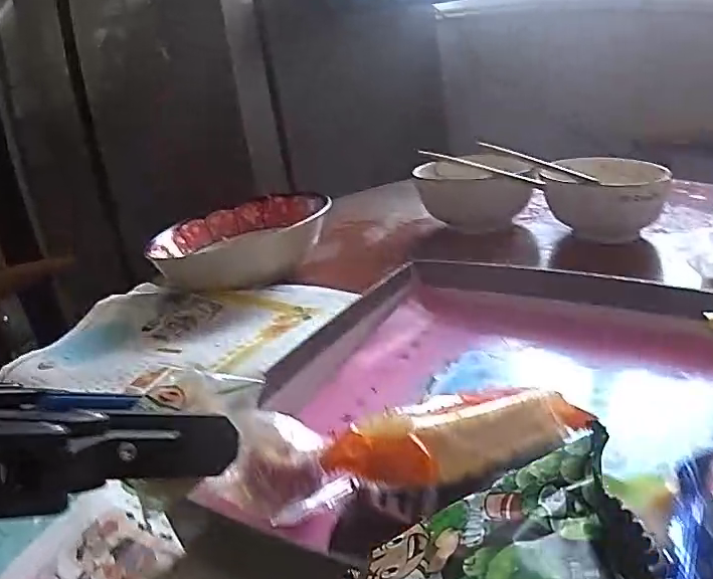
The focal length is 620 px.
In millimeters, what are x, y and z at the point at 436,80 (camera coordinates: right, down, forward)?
(170, -504, 1409)

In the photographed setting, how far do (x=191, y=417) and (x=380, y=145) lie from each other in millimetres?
1142

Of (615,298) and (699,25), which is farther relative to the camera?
(699,25)

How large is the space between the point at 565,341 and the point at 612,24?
3.735ft

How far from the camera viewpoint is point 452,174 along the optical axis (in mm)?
598

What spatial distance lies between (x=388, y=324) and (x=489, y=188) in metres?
0.209

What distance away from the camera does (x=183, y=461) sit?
6.59 inches

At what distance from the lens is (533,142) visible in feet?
4.541

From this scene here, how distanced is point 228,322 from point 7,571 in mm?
252

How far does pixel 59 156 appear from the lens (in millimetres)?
1362

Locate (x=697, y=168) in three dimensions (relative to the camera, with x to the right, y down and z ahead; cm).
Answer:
(70.1, -29.9, 116.7)

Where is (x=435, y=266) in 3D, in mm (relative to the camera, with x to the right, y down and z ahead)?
(49, -15, 388)

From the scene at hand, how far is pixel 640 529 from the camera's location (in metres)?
0.080

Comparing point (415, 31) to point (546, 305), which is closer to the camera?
point (546, 305)

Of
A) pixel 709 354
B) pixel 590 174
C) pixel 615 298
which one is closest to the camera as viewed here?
pixel 709 354

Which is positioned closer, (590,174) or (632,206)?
(632,206)

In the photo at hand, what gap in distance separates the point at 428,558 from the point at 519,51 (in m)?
1.404

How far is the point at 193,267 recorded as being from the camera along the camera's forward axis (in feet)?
1.647

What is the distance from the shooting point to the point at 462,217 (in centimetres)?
54.6

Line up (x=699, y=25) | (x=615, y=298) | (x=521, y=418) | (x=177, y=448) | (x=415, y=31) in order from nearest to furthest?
(x=177, y=448) → (x=521, y=418) → (x=615, y=298) → (x=699, y=25) → (x=415, y=31)

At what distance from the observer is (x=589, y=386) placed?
281 millimetres

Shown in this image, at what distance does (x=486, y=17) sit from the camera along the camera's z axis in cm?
132.9

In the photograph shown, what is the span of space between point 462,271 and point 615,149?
3.539ft
